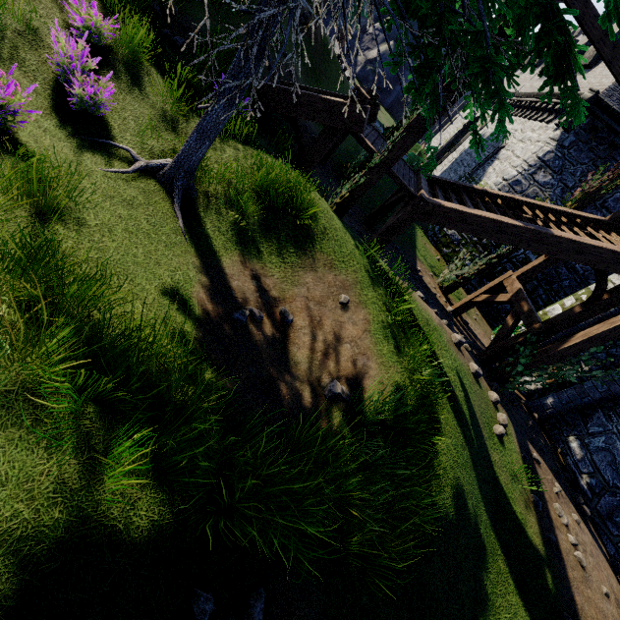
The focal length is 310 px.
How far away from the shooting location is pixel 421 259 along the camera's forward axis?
564 inches

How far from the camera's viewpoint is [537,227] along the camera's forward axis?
736 cm

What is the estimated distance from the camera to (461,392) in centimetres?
595

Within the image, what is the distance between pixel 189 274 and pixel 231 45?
2.46 metres

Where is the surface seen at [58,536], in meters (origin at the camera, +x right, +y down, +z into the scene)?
(-1.54, 1.39, 1.92)

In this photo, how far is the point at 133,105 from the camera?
4.97m

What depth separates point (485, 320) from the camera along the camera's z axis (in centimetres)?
1597

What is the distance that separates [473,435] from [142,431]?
5.45 m

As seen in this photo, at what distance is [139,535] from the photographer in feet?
7.07

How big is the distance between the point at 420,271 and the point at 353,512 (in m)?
11.5

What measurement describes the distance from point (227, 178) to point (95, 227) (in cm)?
244

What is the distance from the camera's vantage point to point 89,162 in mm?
4066

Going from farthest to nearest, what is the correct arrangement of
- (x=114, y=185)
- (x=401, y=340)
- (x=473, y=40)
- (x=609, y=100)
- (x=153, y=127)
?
(x=609, y=100), (x=401, y=340), (x=153, y=127), (x=114, y=185), (x=473, y=40)

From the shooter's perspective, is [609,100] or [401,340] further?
[609,100]

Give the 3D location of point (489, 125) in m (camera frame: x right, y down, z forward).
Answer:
(13.71, -14.09, 24.05)

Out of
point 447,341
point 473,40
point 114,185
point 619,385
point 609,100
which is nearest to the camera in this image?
point 473,40

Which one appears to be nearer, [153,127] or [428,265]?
[153,127]

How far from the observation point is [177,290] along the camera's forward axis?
380 cm

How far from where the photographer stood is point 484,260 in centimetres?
1221

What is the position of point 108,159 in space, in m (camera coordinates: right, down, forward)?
(-2.74, -2.04, 4.27)

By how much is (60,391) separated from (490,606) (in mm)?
6142

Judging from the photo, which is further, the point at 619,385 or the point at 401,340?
the point at 619,385

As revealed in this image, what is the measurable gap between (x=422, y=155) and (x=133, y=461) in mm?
39907
